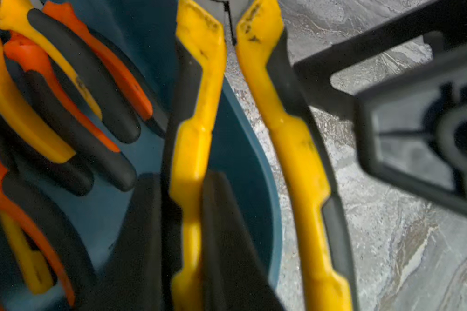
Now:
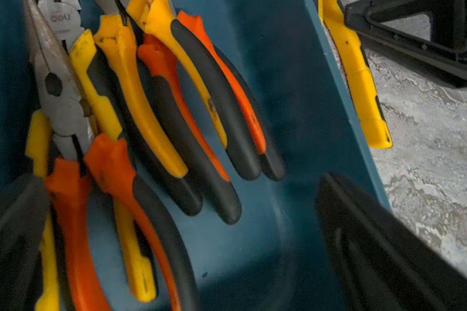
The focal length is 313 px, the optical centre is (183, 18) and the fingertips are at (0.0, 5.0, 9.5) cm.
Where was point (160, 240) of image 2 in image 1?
[41, 231]
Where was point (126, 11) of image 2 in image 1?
out of view
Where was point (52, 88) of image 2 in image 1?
out of view
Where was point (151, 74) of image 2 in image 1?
[24, 70]
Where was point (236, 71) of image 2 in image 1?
[113, 46]
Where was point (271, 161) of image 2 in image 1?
[159, 121]
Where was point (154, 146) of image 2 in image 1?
[31, 139]
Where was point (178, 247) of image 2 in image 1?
[66, 231]
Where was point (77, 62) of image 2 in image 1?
out of view
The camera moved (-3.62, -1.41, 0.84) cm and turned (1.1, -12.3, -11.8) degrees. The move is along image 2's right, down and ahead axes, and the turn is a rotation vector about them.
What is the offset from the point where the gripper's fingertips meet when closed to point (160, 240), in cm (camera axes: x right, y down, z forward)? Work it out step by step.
Same point in image 1: (41, 231)
Lens distortion: small
With the camera's turn undone = (41, 231) rotated by (-1.1, 12.3, 11.8) degrees = (77, 197)
Parallax in x = 77 - 160 = -83 px
Pixels from centre = 77 - 183 = -106 px
Depth = (focal length · move right - pixels from centre · move ahead) / parallax = (313 · (-3.62) - (-106) · 0.84) / (-83) = (-1133.06 - (-89.04)) / (-83) = -1044.02 / (-83) = 12.6 cm
Right of the camera ≈ -0.9 cm
Down from the camera ≈ 8.4 cm
Offset = (right, down, depth) - fingertips = (-0.9, 8.4, 12.6) - (0.0, 5.0, 9.5) = (-0.9, 3.4, 3.1) cm
Between the fingers? no
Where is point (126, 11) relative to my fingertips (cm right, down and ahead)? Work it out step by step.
Same point in image 1: out of view, so can't triangulate
Depth by eye ≈ 17.5 cm
Right of the camera = (x - centre x) · depth / focal length = (126 - 183) · 17.5 / 313 = -3.2 cm
Down from the camera = (y - centre y) · depth / focal length = (11 - 18) · 17.5 / 313 = -0.4 cm
Offset = (right, down, depth) - fingertips = (-3.2, -0.4, 17.5) - (0.0, 5.0, 9.5) = (-3.2, -5.4, 8.0) cm
Between the fingers? no
